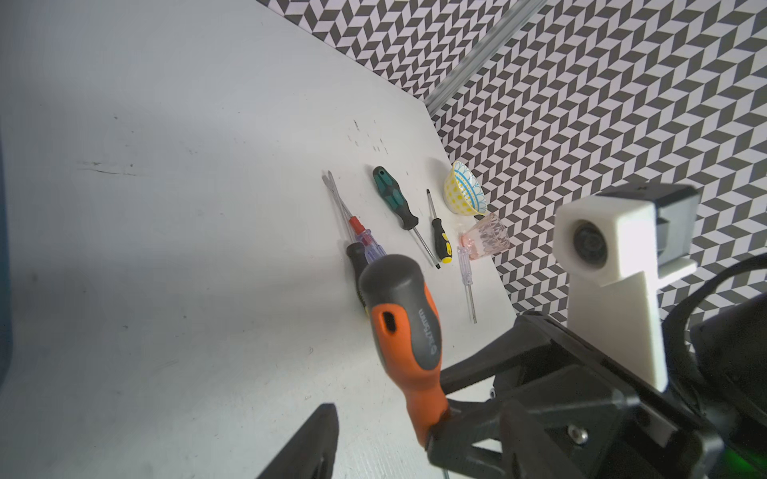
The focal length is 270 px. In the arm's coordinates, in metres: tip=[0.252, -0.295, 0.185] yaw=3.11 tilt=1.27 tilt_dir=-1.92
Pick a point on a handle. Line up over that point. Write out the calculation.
Handle: at (404, 314)
Spot straight below the gripper: (234, 441)
Gap right in the picture ≈ -0.010 m (measured parallel to the ground, though from here the point appears right of the landing spot)
Gap up in the picture ≈ 0.025 m
Picture right, in the arm's axes = (cos(yaw), sin(yaw)) = (cos(3.11), sin(3.11)) = (-1.000, 0.032)
Picture up, in the arm's axes = (-sin(yaw), cos(yaw)) = (-0.032, -1.000)
Move = gap right × picture right + gap up × picture up = -0.010 × (-1.000, 0.032) + 0.025 × (-0.032, -1.000) = (0.009, -0.025) m
New position = tip + move = (0.252, -0.295) + (0.009, -0.025) = (0.261, -0.320) m
Distance to move = √(0.009² + (-0.025)²) = 0.027 m
Lined up to begin with (within 0.02 m)? 0.027 ≥ 0.02, so no
